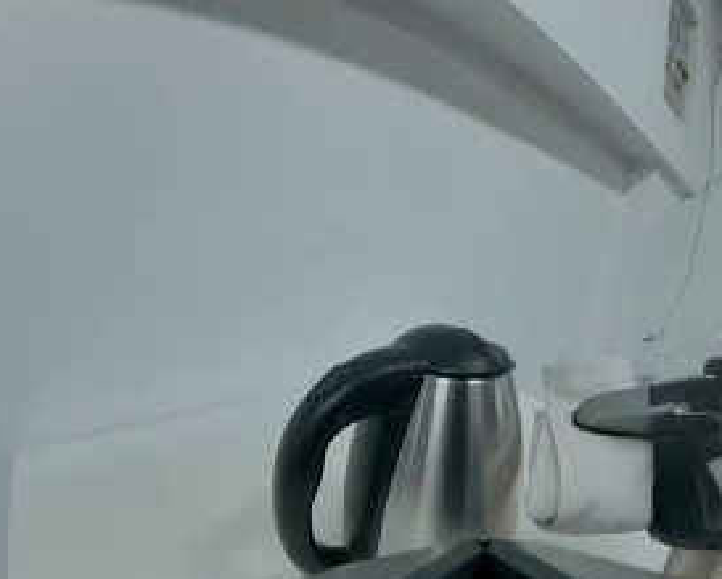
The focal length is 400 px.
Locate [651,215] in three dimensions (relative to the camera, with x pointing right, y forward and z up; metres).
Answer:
(1.153, 1.353, 0.353)

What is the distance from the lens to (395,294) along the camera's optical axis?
0.771 meters

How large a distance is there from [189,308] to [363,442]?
0.381m

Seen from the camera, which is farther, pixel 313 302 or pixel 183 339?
pixel 313 302

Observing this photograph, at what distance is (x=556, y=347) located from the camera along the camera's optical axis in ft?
3.948

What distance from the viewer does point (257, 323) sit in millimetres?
627

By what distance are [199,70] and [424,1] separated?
38.7 centimetres

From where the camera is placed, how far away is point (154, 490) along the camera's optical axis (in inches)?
16.39

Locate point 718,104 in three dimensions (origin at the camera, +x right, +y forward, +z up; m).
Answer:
(1.639, 1.400, 1.018)

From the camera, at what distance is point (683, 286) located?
155.1 cm

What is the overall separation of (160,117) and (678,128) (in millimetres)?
1592

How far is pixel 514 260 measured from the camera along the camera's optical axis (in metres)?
0.967

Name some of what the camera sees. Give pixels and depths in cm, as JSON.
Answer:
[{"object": "cloth", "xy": [593, 479], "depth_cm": 19.5}]

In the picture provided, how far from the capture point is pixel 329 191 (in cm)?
65.4

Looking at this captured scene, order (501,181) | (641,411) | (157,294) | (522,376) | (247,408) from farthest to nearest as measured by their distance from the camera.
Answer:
1. (522,376)
2. (501,181)
3. (247,408)
4. (157,294)
5. (641,411)

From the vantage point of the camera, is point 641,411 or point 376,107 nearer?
point 641,411

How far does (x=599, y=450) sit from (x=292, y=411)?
19.14 inches

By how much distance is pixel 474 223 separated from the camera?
0.857 metres
